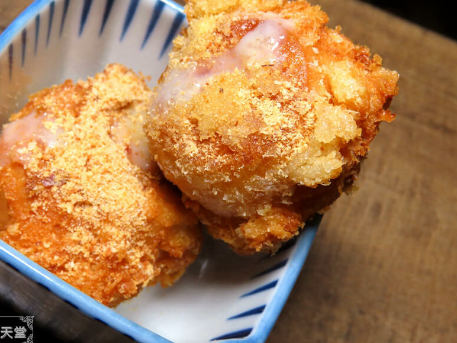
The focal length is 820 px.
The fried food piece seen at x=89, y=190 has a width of 55 mm.
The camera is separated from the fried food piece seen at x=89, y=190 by 203 mm.
